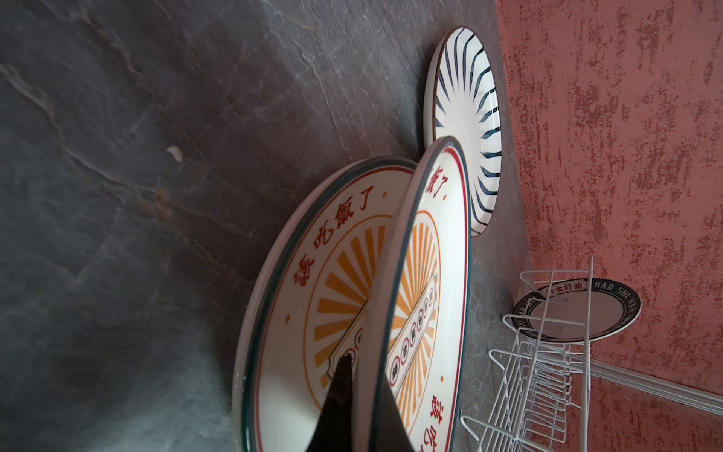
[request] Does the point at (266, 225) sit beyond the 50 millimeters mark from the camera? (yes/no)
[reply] Yes
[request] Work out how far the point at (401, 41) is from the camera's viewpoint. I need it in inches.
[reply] 8.0 inches
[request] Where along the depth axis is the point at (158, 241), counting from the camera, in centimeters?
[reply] 9.4 centimeters
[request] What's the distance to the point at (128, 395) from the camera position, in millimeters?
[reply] 88 millimeters
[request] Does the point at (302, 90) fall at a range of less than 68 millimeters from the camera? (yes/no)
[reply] No
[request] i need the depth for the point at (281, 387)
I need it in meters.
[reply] 0.103 meters
